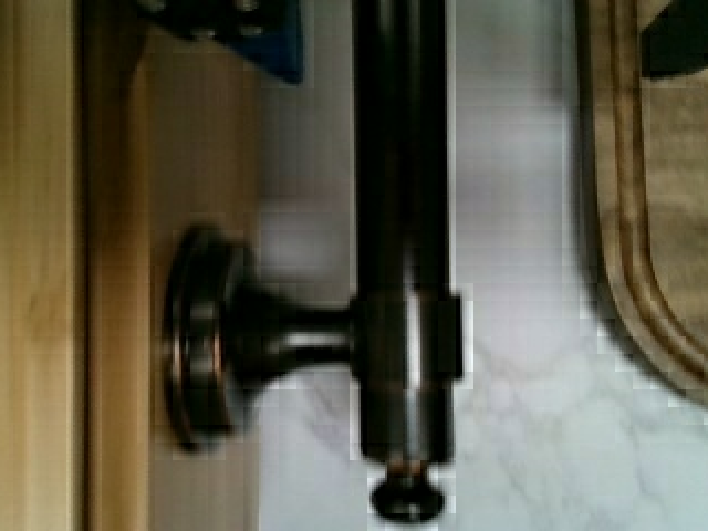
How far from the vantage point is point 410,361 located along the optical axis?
0.141 meters

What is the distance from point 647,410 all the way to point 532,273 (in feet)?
0.191

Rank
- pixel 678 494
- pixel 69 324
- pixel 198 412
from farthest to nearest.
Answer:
pixel 678 494
pixel 198 412
pixel 69 324

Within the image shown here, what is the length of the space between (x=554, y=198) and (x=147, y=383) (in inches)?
6.21

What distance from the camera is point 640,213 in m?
0.216

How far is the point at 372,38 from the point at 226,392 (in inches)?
3.18

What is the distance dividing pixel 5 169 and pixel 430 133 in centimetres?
8.2

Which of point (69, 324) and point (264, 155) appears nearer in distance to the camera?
point (69, 324)

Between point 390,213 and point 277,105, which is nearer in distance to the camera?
point 390,213

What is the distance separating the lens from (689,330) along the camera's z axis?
21.4 centimetres

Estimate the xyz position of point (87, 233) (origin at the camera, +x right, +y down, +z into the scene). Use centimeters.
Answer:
(-4.7, -0.6, 12.0)

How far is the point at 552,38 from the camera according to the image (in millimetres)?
234

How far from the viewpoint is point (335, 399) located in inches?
9.44

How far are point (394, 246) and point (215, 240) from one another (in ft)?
0.141

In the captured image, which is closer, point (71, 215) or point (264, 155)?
point (71, 215)

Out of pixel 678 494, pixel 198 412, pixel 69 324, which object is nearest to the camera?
pixel 69 324

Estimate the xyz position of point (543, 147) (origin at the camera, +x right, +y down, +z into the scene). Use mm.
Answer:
(64, -40, 234)

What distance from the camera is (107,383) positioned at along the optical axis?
12.2 cm

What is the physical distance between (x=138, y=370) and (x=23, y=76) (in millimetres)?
55

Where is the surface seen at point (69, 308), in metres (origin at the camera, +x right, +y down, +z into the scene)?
(-0.047, 0.007, 0.113)

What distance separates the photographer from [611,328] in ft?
0.757

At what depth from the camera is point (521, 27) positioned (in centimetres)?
23.5

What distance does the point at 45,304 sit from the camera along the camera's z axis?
4.45 inches
